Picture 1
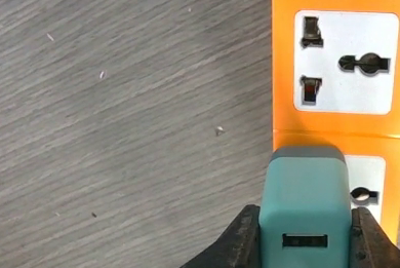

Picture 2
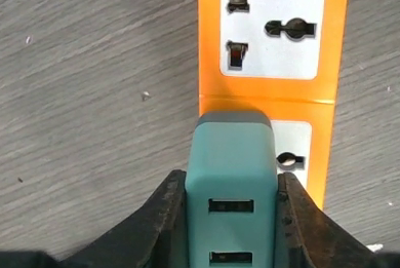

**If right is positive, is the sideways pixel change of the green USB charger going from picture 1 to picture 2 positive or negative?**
negative

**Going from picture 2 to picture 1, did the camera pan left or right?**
left

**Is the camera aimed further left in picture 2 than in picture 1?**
no

